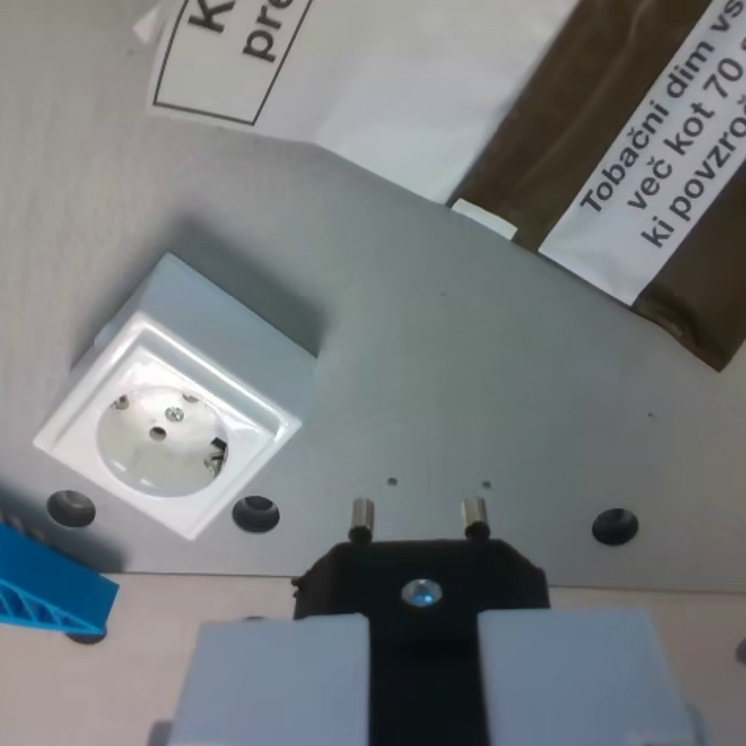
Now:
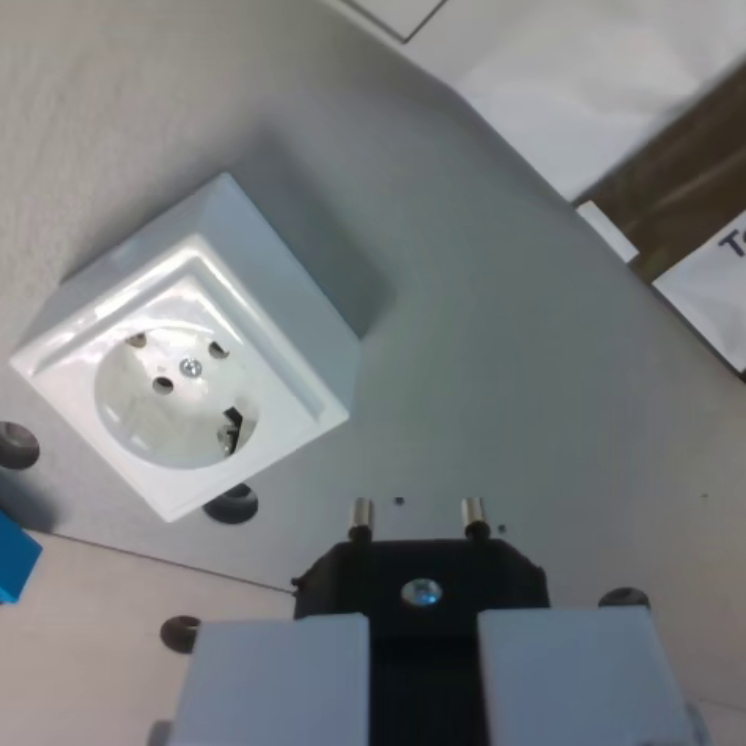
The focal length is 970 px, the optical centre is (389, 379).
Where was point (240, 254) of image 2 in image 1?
[183, 316]
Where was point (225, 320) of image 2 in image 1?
[181, 372]
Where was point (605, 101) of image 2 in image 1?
[441, 118]
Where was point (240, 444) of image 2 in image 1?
[222, 466]
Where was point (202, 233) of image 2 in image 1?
[143, 310]
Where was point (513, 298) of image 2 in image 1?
[429, 291]
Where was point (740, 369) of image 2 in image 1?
[629, 303]
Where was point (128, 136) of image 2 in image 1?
[85, 244]
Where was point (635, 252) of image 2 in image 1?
[514, 229]
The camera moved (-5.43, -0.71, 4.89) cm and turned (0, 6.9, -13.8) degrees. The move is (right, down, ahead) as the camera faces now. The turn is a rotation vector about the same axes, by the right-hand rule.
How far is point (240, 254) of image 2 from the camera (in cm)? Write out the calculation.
Same point in image 1: (183, 316)
Lens distortion: small
Without the rotation = (183, 316) rotated by (0, -6.9, 13.8) degrees = (80, 251)
Shift in x = 80 - 240 = -160 px
Pixels from centre = 80 - 389 = -309 px
Depth = (focal length · move right - pixels from centre · move ahead) / shift = (970 · (-5.43) - (-309) · 4.89) / (-160) = (-5267.1 - (-1511.01)) / (-160) = -3756.09 / (-160) = 23.5 cm
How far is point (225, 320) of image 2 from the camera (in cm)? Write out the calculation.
Same point in image 1: (181, 372)
Lens distortion: small
Without the rotation = (181, 372) rotated by (0, -6.9, 13.8) degrees = (64, 306)
Shift in x = 64 - 225 = -161 px
Pixels from centre = 64 - 389 = -325 px
Depth = (focal length · move right - pixels from centre · move ahead) / shift = (970 · (-5.43) - (-325) · 4.89) / (-161) = (-5267.1 - (-1589.25)) / (-161) = -3677.85 / (-161) = 22.8 cm
